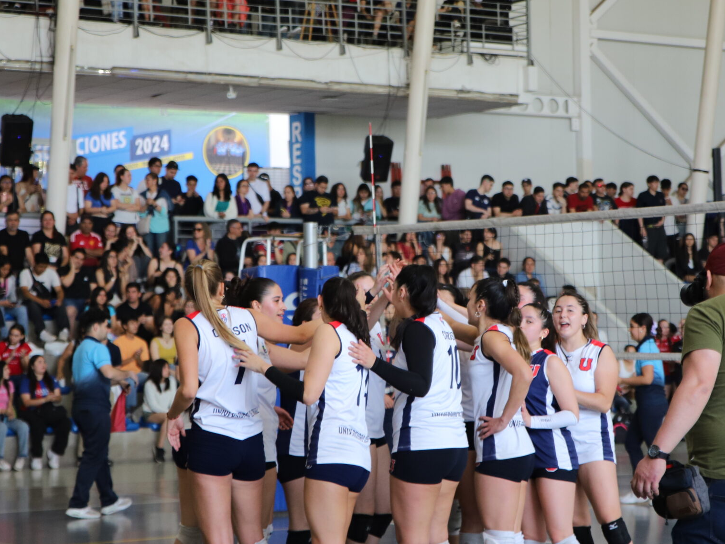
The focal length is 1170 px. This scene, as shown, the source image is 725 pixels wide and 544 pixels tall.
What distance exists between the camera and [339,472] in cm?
525

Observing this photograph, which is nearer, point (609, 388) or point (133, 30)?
point (609, 388)

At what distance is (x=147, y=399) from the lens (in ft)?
49.5

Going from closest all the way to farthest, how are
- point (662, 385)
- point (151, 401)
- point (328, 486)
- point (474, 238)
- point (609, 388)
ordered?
point (328, 486) < point (609, 388) < point (662, 385) < point (151, 401) < point (474, 238)

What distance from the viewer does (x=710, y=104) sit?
67.6 feet

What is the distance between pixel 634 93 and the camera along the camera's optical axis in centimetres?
2489

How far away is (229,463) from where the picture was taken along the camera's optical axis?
5.50 m

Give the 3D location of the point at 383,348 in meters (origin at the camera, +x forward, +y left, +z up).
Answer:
(7.00, -0.13, -0.46)

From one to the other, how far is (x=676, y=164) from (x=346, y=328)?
828 inches

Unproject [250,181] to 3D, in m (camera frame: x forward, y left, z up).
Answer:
(18.91, 1.82, 1.46)

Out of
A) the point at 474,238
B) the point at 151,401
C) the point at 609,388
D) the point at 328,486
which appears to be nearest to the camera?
the point at 328,486

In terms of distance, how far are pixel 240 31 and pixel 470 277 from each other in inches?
243

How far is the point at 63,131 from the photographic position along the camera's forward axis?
16389 mm

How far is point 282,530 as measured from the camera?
9345 mm

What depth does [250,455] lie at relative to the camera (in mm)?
5598

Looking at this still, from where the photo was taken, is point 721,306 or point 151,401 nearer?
point 721,306

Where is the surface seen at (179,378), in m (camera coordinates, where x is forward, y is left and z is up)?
(5.49, 0.86, -0.50)

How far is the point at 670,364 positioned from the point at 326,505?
40.4 ft

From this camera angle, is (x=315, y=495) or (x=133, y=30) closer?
(x=315, y=495)

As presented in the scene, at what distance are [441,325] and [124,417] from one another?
10066 millimetres

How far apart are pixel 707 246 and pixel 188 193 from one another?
26.5 ft

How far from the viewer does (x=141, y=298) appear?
15.2m

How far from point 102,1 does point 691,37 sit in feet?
44.6
